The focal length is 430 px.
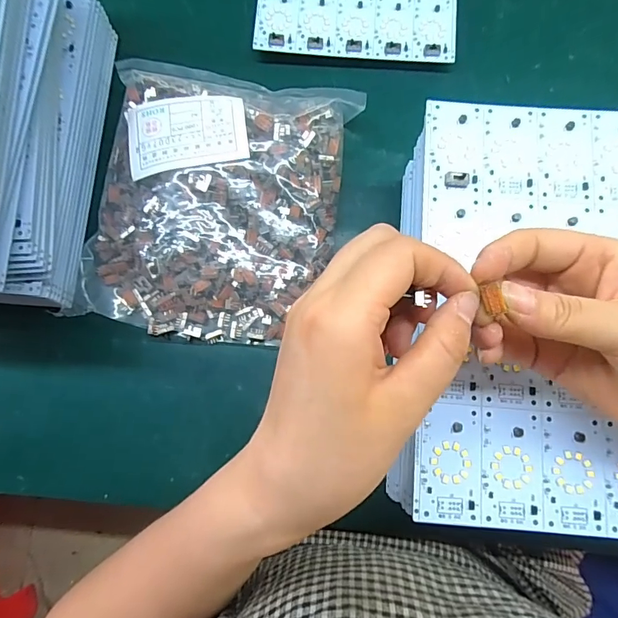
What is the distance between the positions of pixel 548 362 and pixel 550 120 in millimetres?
154

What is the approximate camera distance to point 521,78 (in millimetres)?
356

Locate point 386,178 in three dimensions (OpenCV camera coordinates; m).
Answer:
(0.063, -0.106, 0.346)

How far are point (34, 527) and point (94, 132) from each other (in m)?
0.995

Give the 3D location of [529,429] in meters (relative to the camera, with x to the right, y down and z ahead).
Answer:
(0.118, 0.064, 0.229)

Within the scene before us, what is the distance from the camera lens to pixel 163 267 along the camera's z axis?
0.315 metres

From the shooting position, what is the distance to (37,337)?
325 millimetres

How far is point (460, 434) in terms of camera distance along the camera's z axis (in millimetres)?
228

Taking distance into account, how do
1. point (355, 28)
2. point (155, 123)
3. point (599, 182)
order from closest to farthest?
point (599, 182)
point (155, 123)
point (355, 28)

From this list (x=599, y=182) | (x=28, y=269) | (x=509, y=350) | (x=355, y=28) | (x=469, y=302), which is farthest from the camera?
(x=355, y=28)

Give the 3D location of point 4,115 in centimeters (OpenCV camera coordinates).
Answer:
(-17.9, -11.4, 25.2)

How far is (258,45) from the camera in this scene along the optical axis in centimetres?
35.1

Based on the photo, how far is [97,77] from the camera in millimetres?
345

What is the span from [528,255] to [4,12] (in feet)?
1.054

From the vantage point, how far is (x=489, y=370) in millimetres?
234

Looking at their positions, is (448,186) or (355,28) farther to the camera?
(355,28)

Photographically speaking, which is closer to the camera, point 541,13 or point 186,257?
point 186,257

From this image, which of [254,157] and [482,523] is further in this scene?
[254,157]

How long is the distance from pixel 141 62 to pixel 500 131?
27.8 centimetres

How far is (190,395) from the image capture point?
1.051ft

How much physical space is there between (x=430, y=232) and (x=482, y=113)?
0.276 feet

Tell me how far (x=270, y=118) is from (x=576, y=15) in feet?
0.918

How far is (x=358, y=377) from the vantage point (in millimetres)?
146
